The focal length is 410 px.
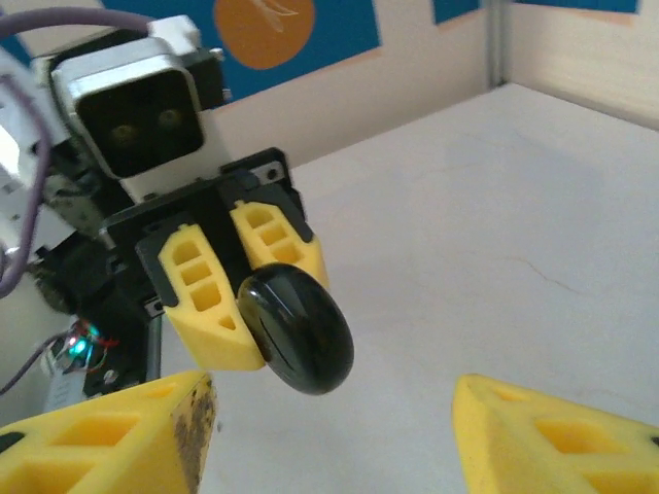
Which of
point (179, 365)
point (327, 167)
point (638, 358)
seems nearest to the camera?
point (638, 358)

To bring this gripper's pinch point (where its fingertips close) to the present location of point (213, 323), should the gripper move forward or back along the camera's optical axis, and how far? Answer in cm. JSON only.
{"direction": "forward", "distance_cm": 4.8}

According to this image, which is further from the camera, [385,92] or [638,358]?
[385,92]

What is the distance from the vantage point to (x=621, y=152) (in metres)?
0.526

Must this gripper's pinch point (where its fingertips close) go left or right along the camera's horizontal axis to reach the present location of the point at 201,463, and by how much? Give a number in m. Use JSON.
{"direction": "left", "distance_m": 0.029}

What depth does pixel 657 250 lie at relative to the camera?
39.4 cm

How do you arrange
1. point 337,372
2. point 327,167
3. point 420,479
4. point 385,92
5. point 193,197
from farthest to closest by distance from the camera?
point 385,92, point 327,167, point 420,479, point 193,197, point 337,372

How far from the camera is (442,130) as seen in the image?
0.704m

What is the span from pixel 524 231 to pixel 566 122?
0.269 metres

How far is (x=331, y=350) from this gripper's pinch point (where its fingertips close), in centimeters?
2.9

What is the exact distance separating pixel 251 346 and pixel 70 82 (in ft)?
0.353

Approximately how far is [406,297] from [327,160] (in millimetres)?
370

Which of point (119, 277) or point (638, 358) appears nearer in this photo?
point (119, 277)

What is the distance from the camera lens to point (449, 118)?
729 millimetres

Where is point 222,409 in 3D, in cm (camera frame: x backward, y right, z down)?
(-38.6, -10.0, 15.6)

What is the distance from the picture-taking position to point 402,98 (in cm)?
80.7

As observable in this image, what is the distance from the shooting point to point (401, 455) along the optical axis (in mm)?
312

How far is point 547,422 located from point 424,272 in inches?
15.42

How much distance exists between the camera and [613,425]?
0.066 meters

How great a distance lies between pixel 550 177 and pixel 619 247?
0.148 metres

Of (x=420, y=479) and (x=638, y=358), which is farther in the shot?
(x=638, y=358)

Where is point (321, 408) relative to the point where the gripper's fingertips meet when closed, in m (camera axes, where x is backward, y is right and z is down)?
(-0.267, -0.006, 0.110)

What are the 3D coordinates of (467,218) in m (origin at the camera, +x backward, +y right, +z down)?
(-0.506, 0.176, -0.035)

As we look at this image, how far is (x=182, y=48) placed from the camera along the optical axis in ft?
0.532

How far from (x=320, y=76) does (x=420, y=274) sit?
452mm

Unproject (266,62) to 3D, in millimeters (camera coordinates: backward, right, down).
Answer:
(-687, -105, -315)

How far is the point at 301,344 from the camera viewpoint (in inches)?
4.77
